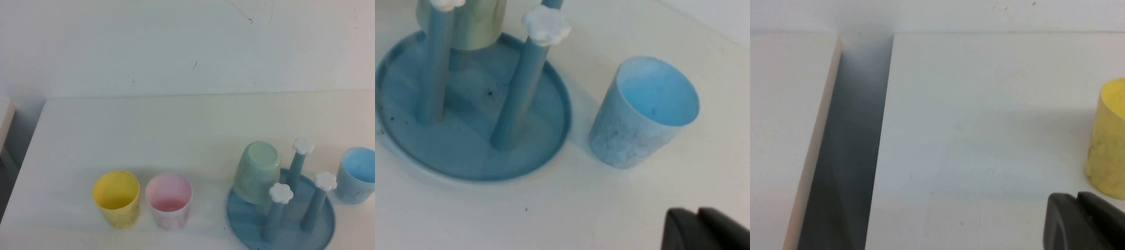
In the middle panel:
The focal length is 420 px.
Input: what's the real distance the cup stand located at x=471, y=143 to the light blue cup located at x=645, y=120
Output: Looks like 6.0 inches.
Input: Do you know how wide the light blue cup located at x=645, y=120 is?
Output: 2.7 inches
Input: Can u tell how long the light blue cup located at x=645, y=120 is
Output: Roughly 4.2 inches at its longest.
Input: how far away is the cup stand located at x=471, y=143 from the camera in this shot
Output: Close to 14.6 inches.
